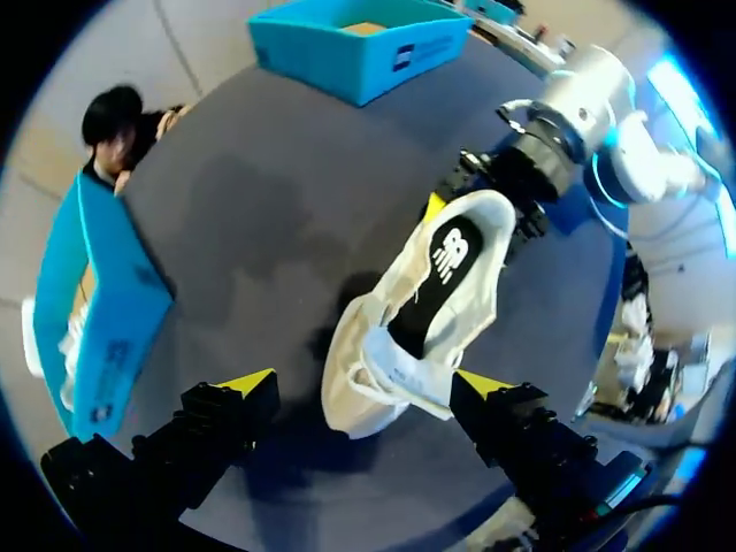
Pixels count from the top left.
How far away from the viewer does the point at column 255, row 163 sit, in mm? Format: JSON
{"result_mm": 302}
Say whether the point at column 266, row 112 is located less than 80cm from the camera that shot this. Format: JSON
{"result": true}
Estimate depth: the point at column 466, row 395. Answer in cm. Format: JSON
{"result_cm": 9.0}
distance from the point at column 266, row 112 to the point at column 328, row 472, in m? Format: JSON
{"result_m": 0.563}
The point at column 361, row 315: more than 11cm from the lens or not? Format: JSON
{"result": true}
